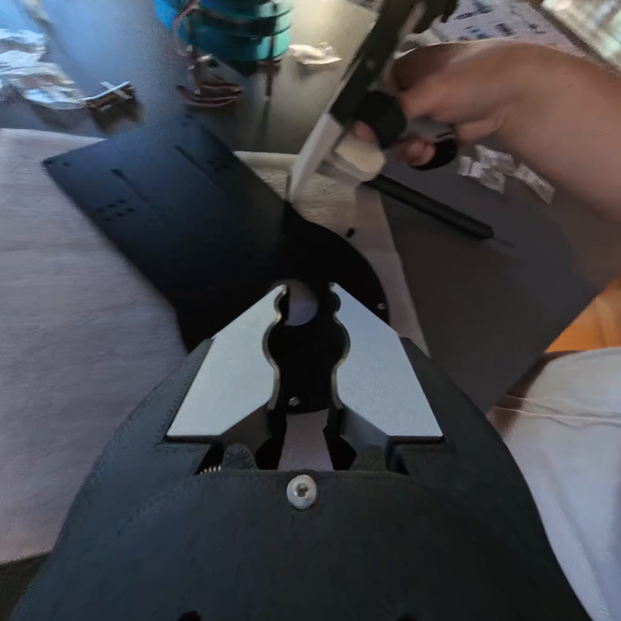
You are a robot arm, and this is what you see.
depth from camera for the spot at pixel x=154, y=368
In centimetres, please. Roughly is fine. Answer: 17
What's the camera depth reading for the spot at pixel x=498, y=100? In centimetres, please. Roughly is fine. Answer: 19
What's the z-distance of the spot at pixel x=474, y=493 from the camera? In centimetres, please. Roughly is fine. Answer: 5
Which is the closer of the two, the spot at pixel x=327, y=53 or the spot at pixel x=535, y=49? Answer: spot at pixel x=535, y=49
What's the as-the-crow-flies distance from the spot at pixel x=498, y=100 to the spot at pixel x=327, y=53? In centimetres, please. Roughly is fine. Answer: 28
Can you measure the spot at pixel x=474, y=493 to the spot at pixel x=597, y=299? In centimetres, please. Roughly is fine. Answer: 225
Checking: how far is the spot at pixel x=154, y=368 from the spot at pixel x=535, y=49? In centimetres, please. Roughly is fine. Answer: 33
For the spot at pixel x=597, y=299 and the spot at pixel x=246, y=369, which is farther from the camera? Answer: spot at pixel x=597, y=299
